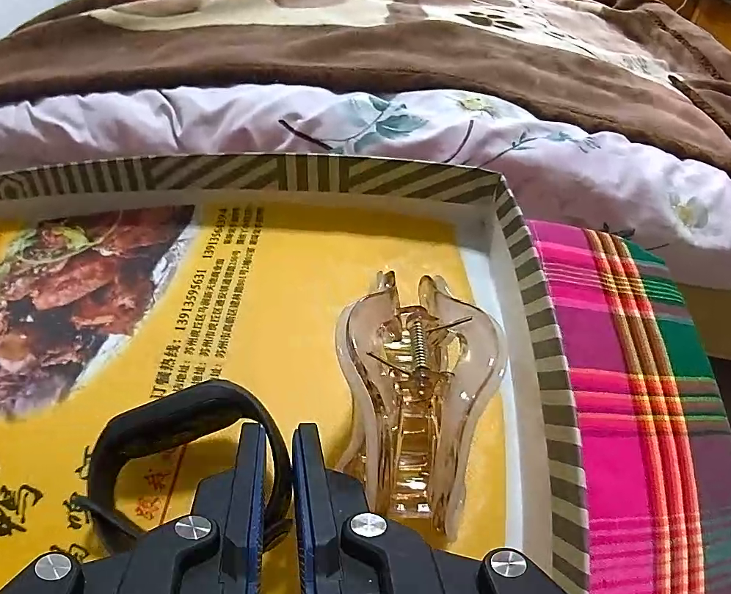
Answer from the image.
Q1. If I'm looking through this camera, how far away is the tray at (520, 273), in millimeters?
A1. Roughly 177 millimeters.

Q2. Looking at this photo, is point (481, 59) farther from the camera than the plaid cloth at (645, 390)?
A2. Yes.

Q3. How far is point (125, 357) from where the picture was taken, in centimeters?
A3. Roughly 16 centimeters.

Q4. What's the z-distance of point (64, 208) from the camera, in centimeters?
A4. Roughly 22 centimeters.

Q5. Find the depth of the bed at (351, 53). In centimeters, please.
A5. Roughly 54 centimeters.

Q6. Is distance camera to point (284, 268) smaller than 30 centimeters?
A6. Yes.

